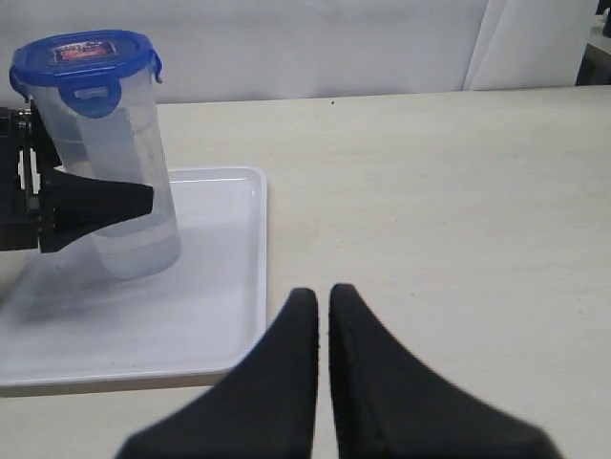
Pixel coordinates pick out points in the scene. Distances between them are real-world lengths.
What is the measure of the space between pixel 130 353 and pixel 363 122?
1.372ft

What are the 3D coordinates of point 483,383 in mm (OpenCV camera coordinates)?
(116, 113, 308)

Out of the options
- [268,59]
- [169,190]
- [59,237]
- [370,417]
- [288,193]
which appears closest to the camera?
[370,417]

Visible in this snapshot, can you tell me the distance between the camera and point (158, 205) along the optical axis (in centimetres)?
36.4

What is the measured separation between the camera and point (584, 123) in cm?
61.9

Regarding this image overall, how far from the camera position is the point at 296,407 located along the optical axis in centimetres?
6.3

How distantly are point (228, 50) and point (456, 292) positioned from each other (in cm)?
45.9

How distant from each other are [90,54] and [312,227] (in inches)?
9.12

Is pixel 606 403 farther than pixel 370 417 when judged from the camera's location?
Yes

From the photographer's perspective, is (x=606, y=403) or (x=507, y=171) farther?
(x=507, y=171)

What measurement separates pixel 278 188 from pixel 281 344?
1.350 feet

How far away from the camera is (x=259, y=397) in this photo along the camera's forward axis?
0.219ft

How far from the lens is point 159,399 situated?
0.301 meters

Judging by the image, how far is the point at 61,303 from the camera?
36.4cm

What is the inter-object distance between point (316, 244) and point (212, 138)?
24.2 cm

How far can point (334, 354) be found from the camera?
102 mm

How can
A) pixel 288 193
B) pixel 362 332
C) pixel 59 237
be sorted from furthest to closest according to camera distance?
pixel 288 193 > pixel 59 237 > pixel 362 332

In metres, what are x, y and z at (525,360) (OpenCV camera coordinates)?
(0.150, 0.103, 0.322)

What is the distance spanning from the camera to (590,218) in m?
0.452

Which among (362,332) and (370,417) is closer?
(370,417)

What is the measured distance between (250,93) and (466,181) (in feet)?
1.131

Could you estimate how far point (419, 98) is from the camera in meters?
0.694

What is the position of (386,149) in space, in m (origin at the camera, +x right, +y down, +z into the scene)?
(0.098, -0.071, 0.565)
